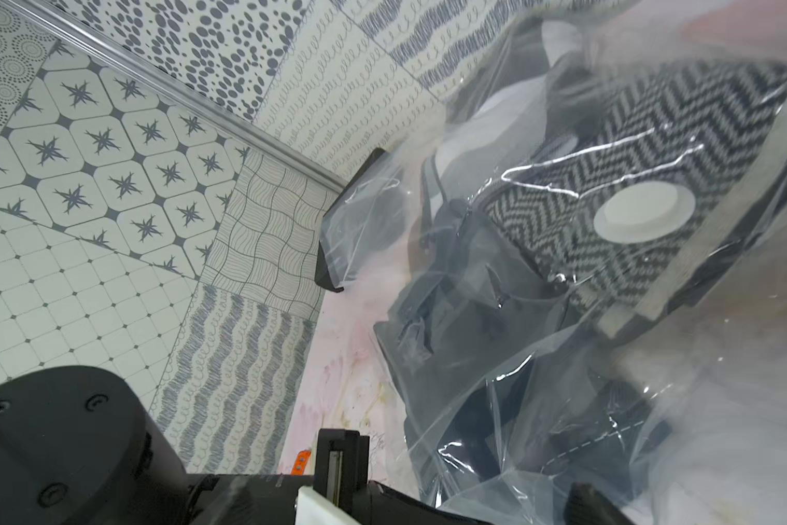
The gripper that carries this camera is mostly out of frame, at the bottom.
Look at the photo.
**Question:** Using the camera on my hand, how far up or down is the herringbone blanket at (640, 145) from where I point? A rough figure will do. Write numbers in words.
**Answer:** up: three inches

**Question:** How far laterally do the gripper fingers have to travel to be aligned with the herringbone blanket at (640, 145)? A rough figure will do. Write numbers in words.
**Answer:** right: seven inches

**Question:** The round white valve cap at (645, 216): offset from the fingertips, in the hand frame? A rough figure will do. Write numbers in words.
**Answer:** right: six inches / up: one inch / forward: seven inches

**Question:** the depth at the herringbone blanket at (640, 145)? A rough figure will do. Write numbers in words.
**Answer:** ten inches

